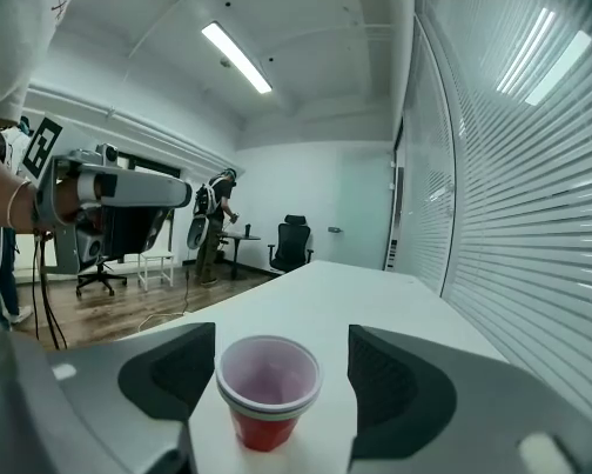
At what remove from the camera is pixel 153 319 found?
1.239m

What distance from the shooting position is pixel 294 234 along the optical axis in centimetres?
290.9

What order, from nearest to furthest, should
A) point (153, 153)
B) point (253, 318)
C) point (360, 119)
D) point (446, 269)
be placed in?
point (253, 318) → point (446, 269) → point (153, 153) → point (360, 119)

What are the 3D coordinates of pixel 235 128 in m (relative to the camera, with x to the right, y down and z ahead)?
(-1.349, -2.486, 3.619)

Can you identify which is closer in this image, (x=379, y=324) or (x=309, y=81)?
(x=379, y=324)

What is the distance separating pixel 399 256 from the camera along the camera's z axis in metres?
1.507

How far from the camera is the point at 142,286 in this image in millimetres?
1783

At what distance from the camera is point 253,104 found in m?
3.230

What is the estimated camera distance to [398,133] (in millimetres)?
2095

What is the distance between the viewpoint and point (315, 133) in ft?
10.145

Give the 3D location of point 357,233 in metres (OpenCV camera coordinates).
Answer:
(0.972, -0.059, 2.759)

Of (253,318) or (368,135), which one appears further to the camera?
(368,135)

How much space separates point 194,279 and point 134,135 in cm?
232.6

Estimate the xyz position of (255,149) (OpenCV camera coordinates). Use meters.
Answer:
(-0.844, -1.861, 3.553)

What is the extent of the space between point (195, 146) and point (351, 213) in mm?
2738

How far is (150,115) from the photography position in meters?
1.972

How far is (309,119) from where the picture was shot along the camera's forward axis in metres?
3.147

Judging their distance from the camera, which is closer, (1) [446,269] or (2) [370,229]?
(1) [446,269]

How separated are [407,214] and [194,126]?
11.839 feet

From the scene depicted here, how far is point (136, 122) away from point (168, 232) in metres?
2.000

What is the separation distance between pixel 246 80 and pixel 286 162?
1697mm

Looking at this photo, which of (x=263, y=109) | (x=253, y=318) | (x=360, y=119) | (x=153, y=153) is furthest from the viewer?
(x=263, y=109)

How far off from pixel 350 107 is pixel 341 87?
1.318 ft
